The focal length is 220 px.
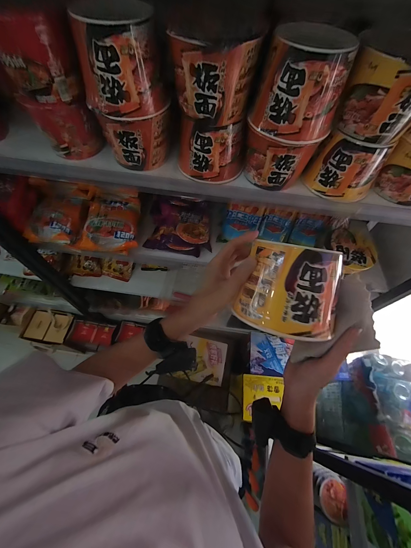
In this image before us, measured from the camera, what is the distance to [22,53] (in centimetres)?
31.9

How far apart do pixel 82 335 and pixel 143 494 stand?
138.6 centimetres

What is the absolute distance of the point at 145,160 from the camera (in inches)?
17.96

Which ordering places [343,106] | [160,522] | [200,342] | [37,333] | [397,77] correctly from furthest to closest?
[37,333]
[200,342]
[343,106]
[397,77]
[160,522]

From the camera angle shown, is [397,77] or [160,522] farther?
[397,77]

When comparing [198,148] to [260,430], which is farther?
[198,148]

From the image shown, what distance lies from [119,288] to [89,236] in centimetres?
41.1

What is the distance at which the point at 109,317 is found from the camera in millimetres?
1289

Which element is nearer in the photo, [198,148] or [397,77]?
[397,77]

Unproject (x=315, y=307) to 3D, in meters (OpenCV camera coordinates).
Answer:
(0.129, 0.039, 0.264)

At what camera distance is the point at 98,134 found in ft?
1.534

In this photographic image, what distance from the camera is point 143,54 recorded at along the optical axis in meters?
0.323

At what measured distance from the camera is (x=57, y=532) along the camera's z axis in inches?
6.49

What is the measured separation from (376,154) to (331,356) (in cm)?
37.2

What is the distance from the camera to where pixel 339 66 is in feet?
1.014

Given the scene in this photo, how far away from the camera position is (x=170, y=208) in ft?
2.405

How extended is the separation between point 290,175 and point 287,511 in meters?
0.550

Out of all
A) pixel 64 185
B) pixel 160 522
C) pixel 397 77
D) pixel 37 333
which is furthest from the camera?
pixel 37 333

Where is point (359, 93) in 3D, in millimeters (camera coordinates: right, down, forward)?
(234, -274, 341)

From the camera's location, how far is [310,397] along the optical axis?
313 millimetres

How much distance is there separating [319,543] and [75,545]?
0.788 meters

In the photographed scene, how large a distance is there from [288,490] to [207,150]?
0.570 m

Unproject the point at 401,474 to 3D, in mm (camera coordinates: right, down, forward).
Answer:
(388, 399, 446)
